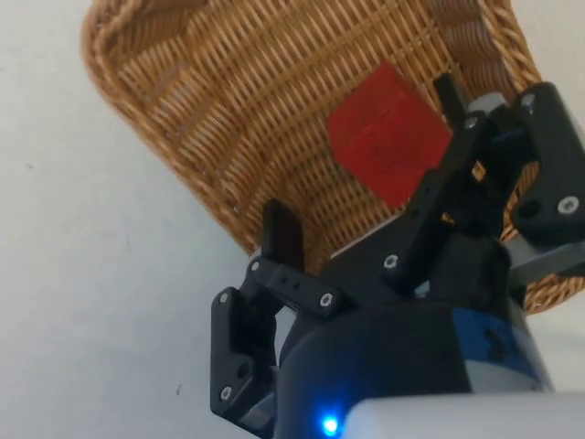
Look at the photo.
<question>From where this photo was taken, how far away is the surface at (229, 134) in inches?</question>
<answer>About 13.4 inches.</answer>
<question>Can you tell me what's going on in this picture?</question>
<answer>A black robotic gripper with a glowing blue light is held over a brown wicker basket that has a red object in it, on a pale surface.</answer>
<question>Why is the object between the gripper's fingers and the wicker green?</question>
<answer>It isn't green; the object there is red.</answer>
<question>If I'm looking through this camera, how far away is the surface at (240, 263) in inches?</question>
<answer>About 17.0 inches.</answer>
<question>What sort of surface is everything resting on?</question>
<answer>A plain, whitish surface</answer>
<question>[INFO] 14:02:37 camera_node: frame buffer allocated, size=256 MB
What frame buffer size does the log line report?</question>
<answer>The log line reports a frame buffer size of 256 MB.</answer>
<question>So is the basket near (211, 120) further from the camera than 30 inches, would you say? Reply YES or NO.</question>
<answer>NO.</answer>
